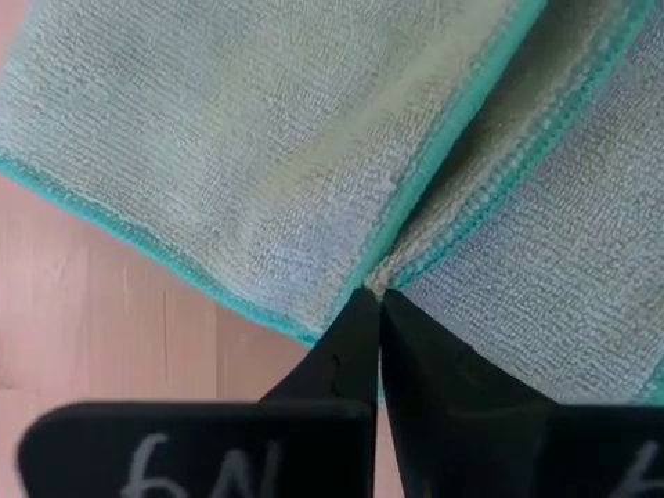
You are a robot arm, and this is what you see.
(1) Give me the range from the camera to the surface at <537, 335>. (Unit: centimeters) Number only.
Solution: 12.3
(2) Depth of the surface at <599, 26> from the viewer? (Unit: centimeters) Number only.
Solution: 11.3
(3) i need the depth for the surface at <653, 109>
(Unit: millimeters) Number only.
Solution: 116
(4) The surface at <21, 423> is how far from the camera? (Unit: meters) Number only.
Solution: 0.161
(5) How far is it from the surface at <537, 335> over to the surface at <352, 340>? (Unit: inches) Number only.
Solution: 2.7
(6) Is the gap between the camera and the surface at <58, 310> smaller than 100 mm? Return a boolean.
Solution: False
